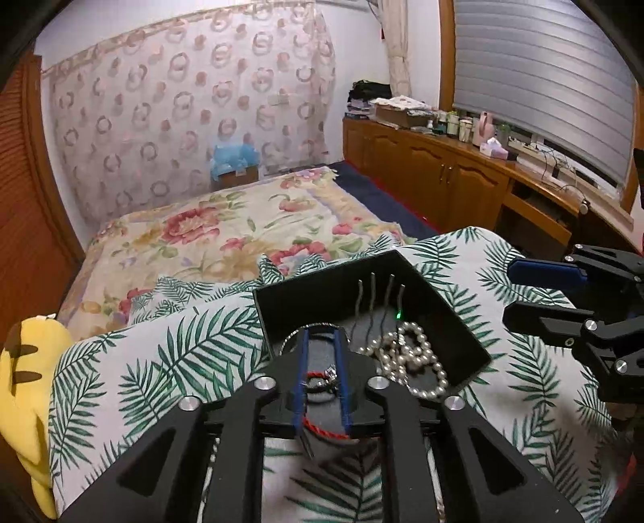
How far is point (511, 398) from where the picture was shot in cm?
15.0

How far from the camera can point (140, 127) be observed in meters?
1.17

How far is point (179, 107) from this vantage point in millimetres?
1245

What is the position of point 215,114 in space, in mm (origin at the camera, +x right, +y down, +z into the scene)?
(-784, -1176, 1423)

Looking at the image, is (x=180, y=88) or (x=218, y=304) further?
(x=180, y=88)

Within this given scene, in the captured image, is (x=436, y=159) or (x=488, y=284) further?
(x=436, y=159)

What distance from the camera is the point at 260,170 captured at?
183.9 centimetres

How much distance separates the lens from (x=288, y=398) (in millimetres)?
76

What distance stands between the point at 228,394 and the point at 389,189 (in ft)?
5.87

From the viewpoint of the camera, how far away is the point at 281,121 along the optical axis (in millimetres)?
1666

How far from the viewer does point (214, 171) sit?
1.62 m

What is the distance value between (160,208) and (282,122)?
1181 mm

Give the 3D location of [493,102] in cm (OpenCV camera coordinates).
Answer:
(113.8, -114.0, 104.0)

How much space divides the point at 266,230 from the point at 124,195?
148.3cm

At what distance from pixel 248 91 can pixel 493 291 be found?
195.9 centimetres

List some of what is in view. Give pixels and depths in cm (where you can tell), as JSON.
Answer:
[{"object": "floral bedspread", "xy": [226, 233], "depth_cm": 86.2}, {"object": "leaf-print cushion", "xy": [169, 362], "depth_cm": 18.6}, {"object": "black open box", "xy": [450, 322], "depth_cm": 16.1}, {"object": "yellow plush toy", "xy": [28, 362]}, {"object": "pearl necklace", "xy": [418, 357]}, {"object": "red-and-black twisted cord bracelet", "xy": [322, 380]}]

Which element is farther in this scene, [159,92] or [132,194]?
[132,194]

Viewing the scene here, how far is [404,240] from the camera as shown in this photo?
815mm
